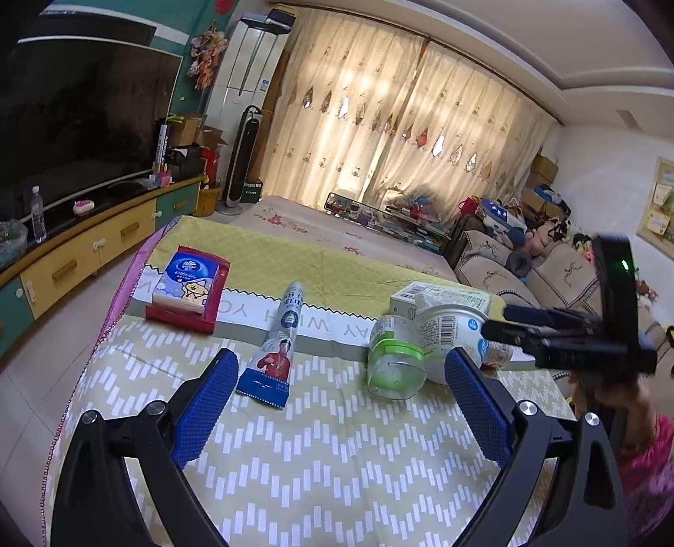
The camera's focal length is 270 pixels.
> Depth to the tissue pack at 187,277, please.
Around 225 millimeters
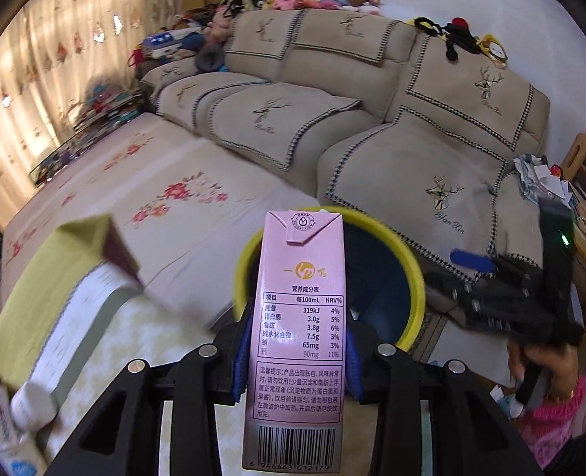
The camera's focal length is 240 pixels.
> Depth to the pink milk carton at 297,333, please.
Around 92 millimeters
